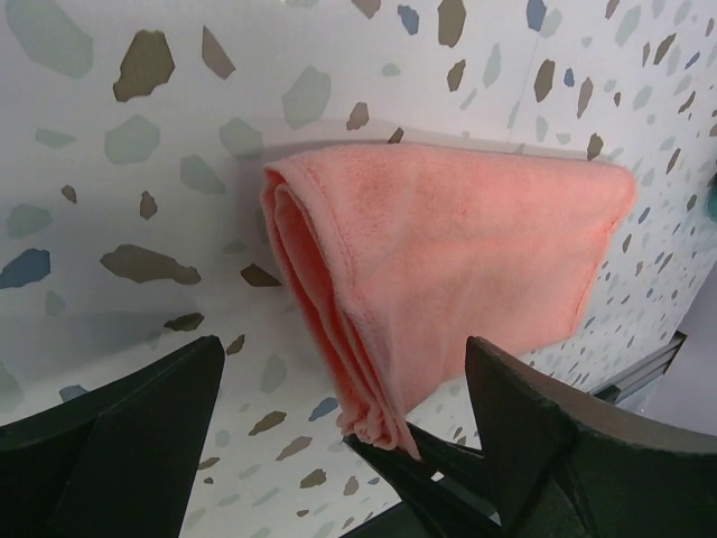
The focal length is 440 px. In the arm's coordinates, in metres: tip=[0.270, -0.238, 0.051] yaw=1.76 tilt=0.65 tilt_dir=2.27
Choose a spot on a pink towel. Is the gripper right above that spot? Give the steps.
Pink towel: at (415, 249)
Going straight down, the gripper lands at: (341, 344)
Error right in the picture ~ 0.046 m
Error up in the picture ~ 0.016 m
Picture right, in the arm's axes = (cos(yaw), sin(yaw)) = (cos(1.76), sin(1.76)) = (-0.188, 0.982)
Picture up, in the arm's axes = (-sin(yaw), cos(yaw)) = (-0.982, -0.188)
Move = error right * picture right + error up * picture up = 0.046 * (-0.188, 0.982) + 0.016 * (-0.982, -0.188) = (-0.024, 0.042) m
Goal = tip + move = (0.270, -0.238) + (-0.024, 0.042) = (0.246, -0.196) m
Length of the move = sqrt((-0.024)**2 + 0.042**2) = 0.048 m
Lined up (within 0.02 m)? 0.048 >= 0.02, so no
